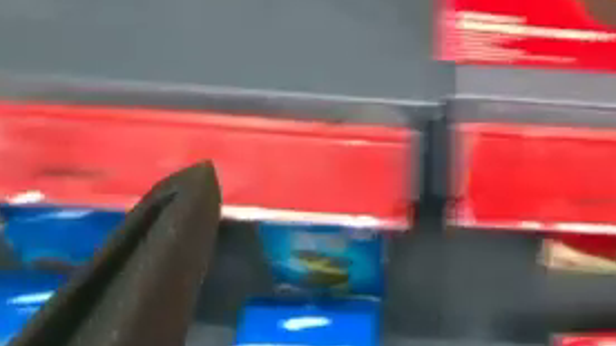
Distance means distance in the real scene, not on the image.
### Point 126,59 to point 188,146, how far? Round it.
4 cm

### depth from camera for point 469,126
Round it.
23 cm

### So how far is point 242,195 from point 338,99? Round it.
5 cm

